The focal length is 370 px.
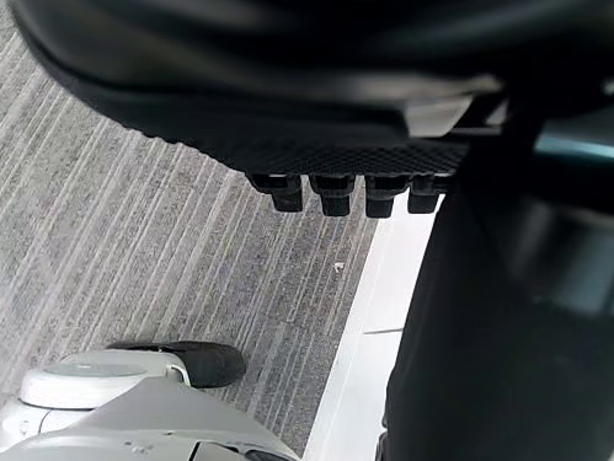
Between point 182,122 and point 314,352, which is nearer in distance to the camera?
point 182,122

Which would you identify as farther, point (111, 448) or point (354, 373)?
point (354, 373)

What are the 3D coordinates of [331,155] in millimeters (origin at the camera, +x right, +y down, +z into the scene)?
(5, -14, 70)

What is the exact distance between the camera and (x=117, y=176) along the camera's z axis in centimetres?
61.8

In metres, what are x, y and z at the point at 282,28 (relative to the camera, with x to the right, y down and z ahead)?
(-0.003, -0.024, 0.048)

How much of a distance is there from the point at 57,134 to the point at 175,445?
2.076 ft

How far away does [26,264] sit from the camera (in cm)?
55.9

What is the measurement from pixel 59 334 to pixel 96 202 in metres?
0.199

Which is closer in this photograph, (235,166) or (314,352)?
(235,166)

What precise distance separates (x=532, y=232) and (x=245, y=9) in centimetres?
4.4

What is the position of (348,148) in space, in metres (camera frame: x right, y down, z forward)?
(0.007, -0.014, 0.064)

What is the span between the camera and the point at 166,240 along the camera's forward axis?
1.990 feet

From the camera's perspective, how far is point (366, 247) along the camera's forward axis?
2.225 feet

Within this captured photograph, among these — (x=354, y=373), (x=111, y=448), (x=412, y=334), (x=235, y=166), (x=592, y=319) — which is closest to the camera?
(x=592, y=319)

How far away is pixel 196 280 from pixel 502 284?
59.3 cm

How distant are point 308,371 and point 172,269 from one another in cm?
27.2

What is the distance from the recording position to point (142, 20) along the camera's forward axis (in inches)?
1.96

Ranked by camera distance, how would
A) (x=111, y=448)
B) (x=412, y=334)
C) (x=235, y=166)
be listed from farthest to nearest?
1. (x=111, y=448)
2. (x=235, y=166)
3. (x=412, y=334)

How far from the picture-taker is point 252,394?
0.571m

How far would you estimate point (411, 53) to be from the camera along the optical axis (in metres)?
0.048

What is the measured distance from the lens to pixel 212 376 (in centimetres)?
52.6

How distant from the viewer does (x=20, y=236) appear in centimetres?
56.7

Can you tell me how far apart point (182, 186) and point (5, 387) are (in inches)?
14.58
